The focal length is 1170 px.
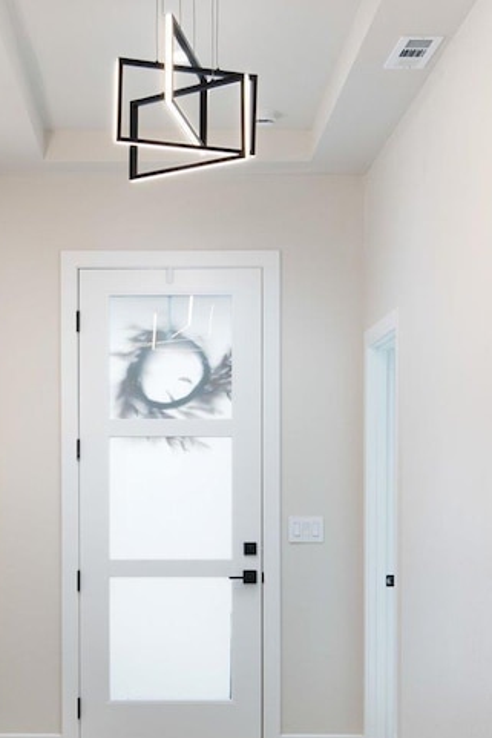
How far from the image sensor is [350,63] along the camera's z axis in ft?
13.8

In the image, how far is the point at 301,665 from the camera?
5327 millimetres

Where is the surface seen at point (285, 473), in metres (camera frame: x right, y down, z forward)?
(0.18, 0.48, 5.40)

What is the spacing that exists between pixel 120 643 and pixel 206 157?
2.23 m

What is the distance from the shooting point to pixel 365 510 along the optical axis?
5334mm

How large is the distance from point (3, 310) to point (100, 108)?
1.02m

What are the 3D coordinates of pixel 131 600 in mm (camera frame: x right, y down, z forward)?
(-526, 1061, 5290)

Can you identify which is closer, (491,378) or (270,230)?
(491,378)

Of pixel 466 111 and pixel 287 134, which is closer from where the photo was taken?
pixel 466 111

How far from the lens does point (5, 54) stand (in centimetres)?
393

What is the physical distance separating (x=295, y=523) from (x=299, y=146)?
1681 mm

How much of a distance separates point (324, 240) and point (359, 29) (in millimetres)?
1553

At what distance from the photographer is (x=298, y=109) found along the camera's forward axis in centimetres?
510

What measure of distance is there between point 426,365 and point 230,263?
1.52m

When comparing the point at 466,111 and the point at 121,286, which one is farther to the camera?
the point at 121,286

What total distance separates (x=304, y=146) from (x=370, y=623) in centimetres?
214

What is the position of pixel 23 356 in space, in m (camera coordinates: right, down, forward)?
(-1.02, -0.06, 5.38)

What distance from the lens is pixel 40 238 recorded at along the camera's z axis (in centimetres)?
544

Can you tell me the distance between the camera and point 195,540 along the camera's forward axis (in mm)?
5340

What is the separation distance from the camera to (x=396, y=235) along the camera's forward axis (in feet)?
15.9

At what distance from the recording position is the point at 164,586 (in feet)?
17.4
